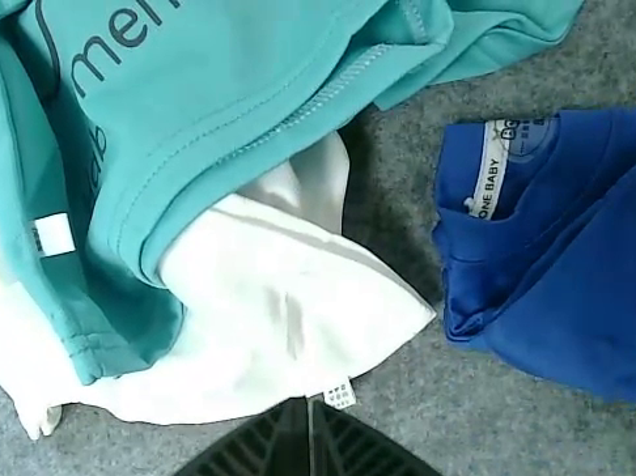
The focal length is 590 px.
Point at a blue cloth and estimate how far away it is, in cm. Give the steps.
Location: (601, 277)
Edge pixels: (597, 111), (597, 394)
Span in pixels = 394 - 111 = 283 px
True span ≈ 11.2 cm
Distance from the camera = focal length × true span / span in pixels = 590 × 11.2 / 283 = 23.3 cm
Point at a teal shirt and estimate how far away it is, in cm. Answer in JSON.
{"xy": [122, 114], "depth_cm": 20.1}
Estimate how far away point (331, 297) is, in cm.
23.4
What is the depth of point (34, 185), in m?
0.217
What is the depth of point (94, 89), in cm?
20.6
